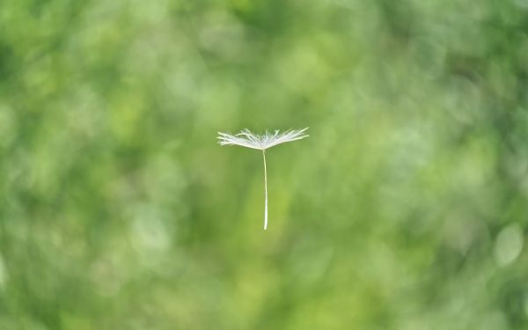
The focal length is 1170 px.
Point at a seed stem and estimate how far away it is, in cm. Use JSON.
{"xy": [265, 191], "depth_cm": 16.1}
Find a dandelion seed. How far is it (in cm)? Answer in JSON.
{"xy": [262, 146], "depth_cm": 15.7}
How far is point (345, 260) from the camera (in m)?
0.161
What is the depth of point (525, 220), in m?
0.166
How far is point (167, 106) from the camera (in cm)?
16.0
